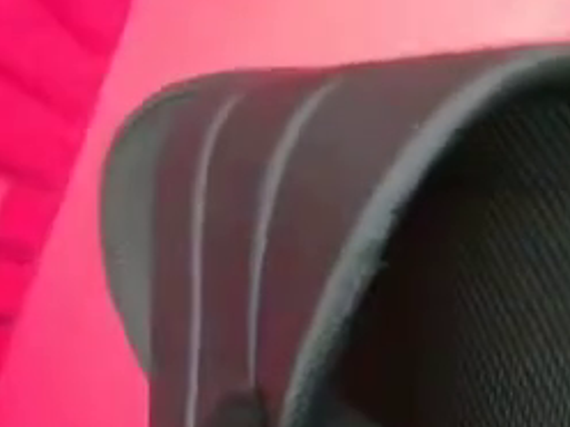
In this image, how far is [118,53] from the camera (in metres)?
0.340

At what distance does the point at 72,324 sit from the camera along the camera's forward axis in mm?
326

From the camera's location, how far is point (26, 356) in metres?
0.327

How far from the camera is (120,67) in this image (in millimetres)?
339

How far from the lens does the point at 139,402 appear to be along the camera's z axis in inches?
12.40

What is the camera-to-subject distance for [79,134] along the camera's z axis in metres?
0.333

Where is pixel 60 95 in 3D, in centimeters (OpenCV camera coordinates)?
(-9.6, -5.0, 31.4)

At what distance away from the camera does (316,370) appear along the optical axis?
0.290ft

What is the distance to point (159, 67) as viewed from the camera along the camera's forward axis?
0.337 meters

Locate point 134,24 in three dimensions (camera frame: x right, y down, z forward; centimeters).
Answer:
(-6.9, -8.5, 34.1)

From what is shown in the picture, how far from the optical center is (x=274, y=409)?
0.092 metres
